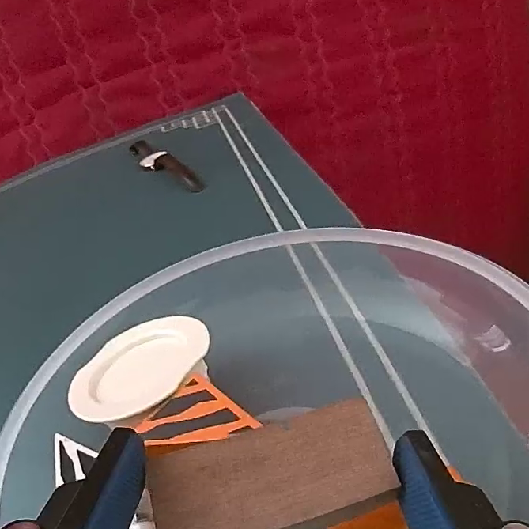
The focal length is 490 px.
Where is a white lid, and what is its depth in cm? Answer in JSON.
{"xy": [144, 364], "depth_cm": 20.1}
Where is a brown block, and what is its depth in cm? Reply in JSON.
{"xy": [245, 492], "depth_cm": 10.6}
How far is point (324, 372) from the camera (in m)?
0.213
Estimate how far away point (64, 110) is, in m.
0.580
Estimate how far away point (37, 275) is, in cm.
35.3
